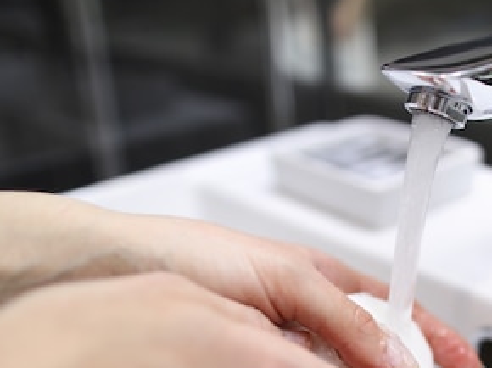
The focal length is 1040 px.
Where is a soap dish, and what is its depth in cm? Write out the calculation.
Pixel: (365, 168)
Edge pixels: (275, 165), (472, 170)
Apparent size = √((472 − 275)² + (170 − 165)²) = 197 px
Actual size ≈ 12.0 cm
Distance from the camera = focal length × actual size ÷ apparent size = 1040 × 12.0 ÷ 197 = 63.4 cm
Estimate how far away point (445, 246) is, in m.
0.584
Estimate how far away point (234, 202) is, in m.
0.663
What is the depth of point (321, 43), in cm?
82.6
